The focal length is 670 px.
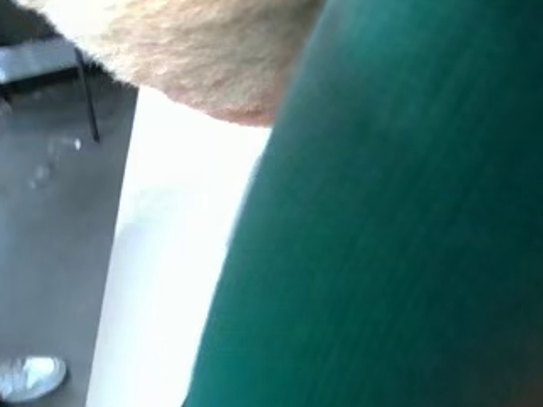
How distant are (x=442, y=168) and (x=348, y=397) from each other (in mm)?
22

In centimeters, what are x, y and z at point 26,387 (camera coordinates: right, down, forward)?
(-43.9, 32.9, 115.2)

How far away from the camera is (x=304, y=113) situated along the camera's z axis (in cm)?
5.9

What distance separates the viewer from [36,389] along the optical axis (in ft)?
3.791

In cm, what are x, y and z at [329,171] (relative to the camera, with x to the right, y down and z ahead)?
(0.5, -0.3, 5.7)

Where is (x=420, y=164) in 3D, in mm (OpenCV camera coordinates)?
(12, -3, 55)

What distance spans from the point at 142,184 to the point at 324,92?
0.380 meters

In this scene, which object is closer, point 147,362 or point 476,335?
point 476,335

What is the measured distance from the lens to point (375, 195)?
0.185ft

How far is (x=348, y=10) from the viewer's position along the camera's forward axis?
0.057 meters

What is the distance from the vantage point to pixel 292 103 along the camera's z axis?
0.060 metres

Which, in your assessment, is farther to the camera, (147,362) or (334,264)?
(147,362)

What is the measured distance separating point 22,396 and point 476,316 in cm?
123.6

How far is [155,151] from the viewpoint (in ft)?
1.503

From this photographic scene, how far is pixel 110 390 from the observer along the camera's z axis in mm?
301

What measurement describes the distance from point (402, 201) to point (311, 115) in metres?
0.011

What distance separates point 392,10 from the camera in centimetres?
5.5

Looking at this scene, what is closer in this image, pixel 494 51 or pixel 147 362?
pixel 494 51

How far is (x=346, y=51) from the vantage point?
0.187 ft

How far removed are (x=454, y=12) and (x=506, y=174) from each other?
14 mm

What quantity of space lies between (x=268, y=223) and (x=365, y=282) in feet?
0.033
